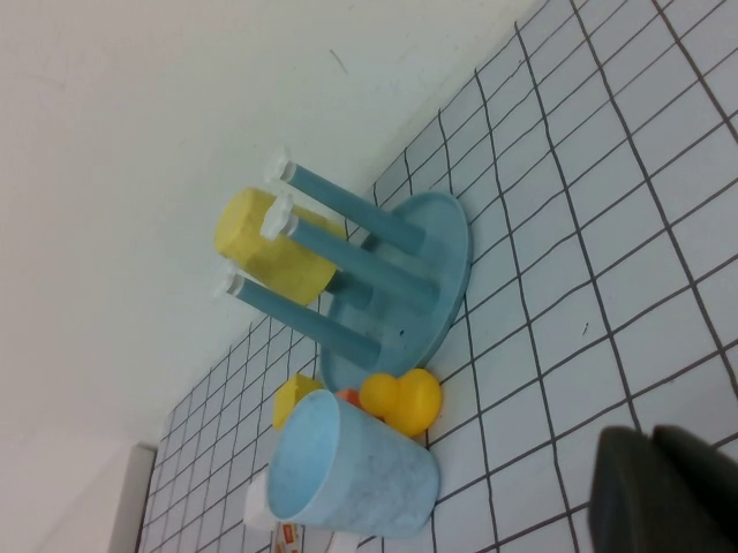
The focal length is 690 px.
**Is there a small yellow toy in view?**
Yes

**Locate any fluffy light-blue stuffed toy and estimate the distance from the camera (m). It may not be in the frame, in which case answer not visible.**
not visible

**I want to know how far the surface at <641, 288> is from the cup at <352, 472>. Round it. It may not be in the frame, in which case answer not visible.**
~0.17 meters

